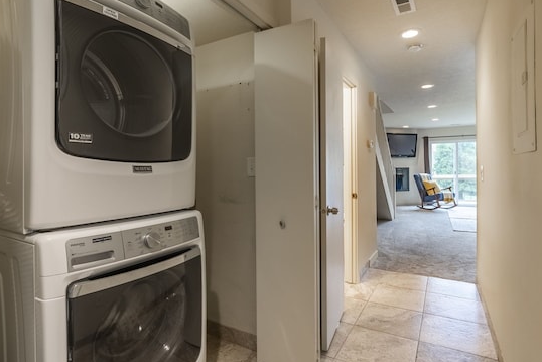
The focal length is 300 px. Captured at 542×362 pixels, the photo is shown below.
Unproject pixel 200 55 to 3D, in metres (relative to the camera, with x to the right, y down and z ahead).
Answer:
(-0.50, -0.90, 2.14)

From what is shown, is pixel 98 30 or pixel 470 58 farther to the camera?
pixel 470 58

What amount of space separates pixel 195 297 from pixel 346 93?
242cm

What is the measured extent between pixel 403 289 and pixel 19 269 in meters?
2.87

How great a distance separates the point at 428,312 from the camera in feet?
7.85

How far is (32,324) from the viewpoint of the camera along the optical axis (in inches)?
32.3

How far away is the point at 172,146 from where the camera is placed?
1.18 metres

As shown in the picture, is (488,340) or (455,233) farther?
(455,233)

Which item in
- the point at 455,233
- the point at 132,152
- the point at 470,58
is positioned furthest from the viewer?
the point at 455,233

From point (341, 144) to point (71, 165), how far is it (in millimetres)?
1657

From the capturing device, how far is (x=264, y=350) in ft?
5.80

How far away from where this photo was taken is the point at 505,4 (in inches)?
60.5

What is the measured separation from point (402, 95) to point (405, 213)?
3758 millimetres

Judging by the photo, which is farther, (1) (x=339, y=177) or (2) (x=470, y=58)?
(2) (x=470, y=58)

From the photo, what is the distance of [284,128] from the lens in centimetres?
163

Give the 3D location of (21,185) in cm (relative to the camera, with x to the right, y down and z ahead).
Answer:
(-66, 1, 82)

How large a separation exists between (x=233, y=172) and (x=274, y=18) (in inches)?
39.2

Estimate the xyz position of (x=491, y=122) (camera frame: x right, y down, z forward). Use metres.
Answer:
(1.52, -0.40, 2.01)

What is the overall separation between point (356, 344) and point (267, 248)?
3.07ft

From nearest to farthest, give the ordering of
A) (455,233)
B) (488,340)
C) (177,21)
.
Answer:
1. (177,21)
2. (488,340)
3. (455,233)

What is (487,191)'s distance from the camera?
7.37ft

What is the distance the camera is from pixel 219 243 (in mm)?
2131

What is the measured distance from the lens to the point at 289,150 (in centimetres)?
161
